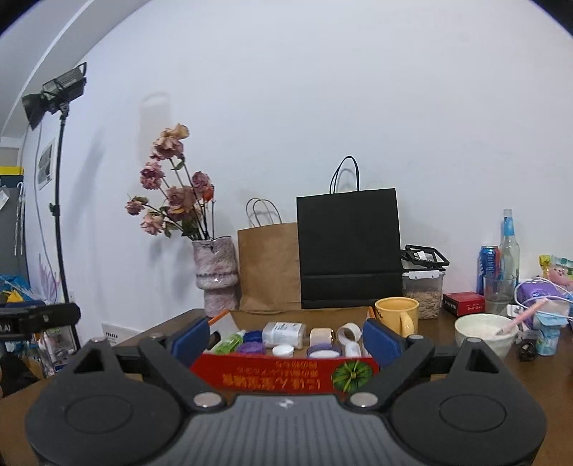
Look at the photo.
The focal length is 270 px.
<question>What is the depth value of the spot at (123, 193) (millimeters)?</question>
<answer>I'd say 1023 mm.</answer>
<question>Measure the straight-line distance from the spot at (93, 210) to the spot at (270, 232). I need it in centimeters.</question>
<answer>106.2 cm</answer>
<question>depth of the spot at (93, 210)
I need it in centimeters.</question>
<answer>112.3 cm, roughly.</answer>
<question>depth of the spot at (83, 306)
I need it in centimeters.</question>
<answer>127.3 cm.</answer>
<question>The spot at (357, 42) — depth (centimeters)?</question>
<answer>That's 63.0 cm.</answer>
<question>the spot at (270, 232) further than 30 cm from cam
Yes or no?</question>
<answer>yes</answer>
